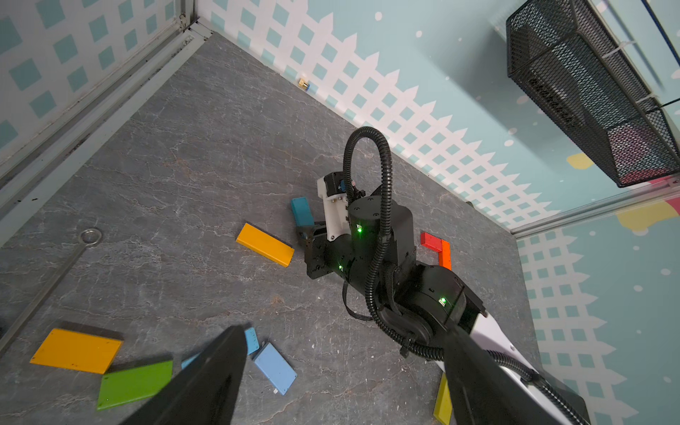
Along the camera's viewing axis, the spot at pixel (x=64, y=263) is 0.271 m out.
The spot at pixel (x=125, y=204) has a depth from the camera of 0.322 m.
The 3D distance between the spot at pixel (x=64, y=263) and the spot at pixel (x=458, y=293) comes to 0.444 m.
From the lens, the spot at pixel (x=221, y=388) is about 0.083 m away.
The distance between the lens and the spot at pixel (x=458, y=293) is 0.258 m.
The estimated depth of the spot at pixel (x=362, y=58) from the camera is 0.541 m.
The segment joining the spot at pixel (x=362, y=58) and the spot at pixel (x=613, y=392) has a length of 0.975 m.
